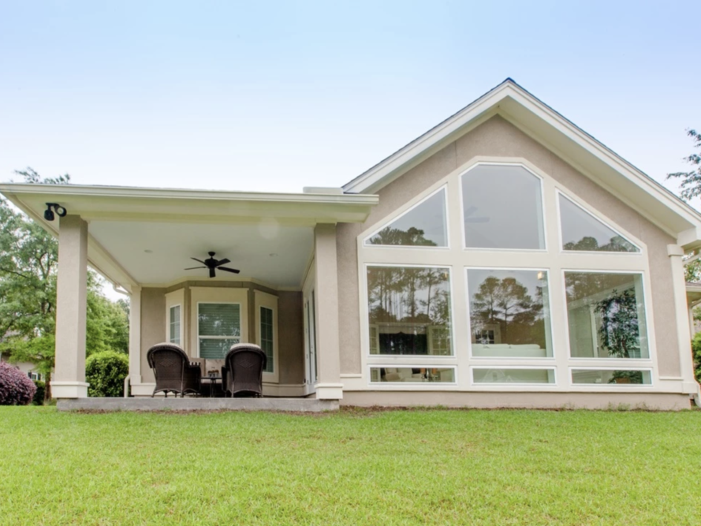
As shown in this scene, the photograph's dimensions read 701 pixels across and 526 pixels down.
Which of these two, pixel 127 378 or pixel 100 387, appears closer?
pixel 127 378

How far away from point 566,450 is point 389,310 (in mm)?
3818

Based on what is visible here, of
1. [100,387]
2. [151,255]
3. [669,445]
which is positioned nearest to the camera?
[669,445]

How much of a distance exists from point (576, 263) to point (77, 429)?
770cm

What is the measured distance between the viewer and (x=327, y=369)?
872 centimetres

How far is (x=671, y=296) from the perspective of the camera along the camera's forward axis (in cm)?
1045

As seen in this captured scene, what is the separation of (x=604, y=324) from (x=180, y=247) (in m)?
7.17

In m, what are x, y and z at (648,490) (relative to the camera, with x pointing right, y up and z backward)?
(2.38, -1.82, -5.01)

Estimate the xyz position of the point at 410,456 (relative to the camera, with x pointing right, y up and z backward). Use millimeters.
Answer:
(550, -1781, -5775)

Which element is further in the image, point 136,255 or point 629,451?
point 136,255

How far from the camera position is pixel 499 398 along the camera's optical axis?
9.55m

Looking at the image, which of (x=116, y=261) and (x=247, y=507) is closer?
(x=247, y=507)

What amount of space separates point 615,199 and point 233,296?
767cm

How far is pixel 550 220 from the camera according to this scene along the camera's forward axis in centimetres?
1042

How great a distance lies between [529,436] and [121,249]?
24.2ft

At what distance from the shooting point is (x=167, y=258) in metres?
11.6

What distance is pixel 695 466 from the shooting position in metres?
5.81

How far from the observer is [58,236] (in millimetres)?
8549

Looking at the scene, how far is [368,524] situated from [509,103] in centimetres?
792

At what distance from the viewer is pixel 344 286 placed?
9446 millimetres

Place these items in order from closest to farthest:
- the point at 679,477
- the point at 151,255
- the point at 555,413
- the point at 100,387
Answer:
1. the point at 679,477
2. the point at 555,413
3. the point at 151,255
4. the point at 100,387

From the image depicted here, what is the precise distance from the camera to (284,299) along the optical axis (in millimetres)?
14147

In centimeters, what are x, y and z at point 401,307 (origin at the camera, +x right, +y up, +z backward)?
(78, -67, -957)
